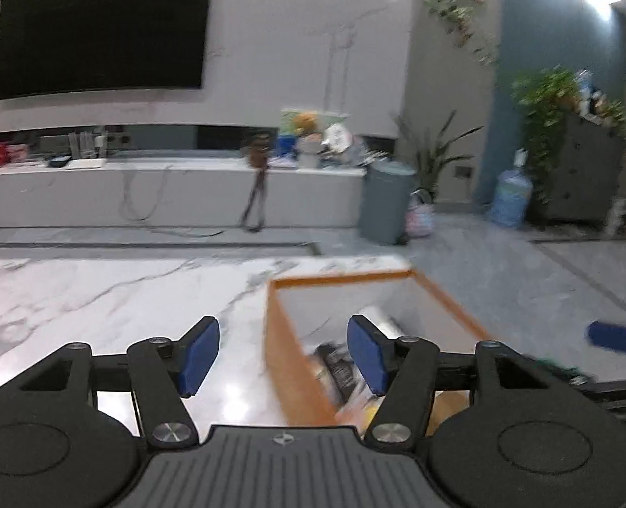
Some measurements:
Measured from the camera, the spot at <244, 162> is six feet away.
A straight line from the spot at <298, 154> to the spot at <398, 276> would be five feet long.
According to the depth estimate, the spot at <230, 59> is six feet from the camera.
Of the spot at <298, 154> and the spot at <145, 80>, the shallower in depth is the spot at <145, 80>.
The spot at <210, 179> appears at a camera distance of six feet.
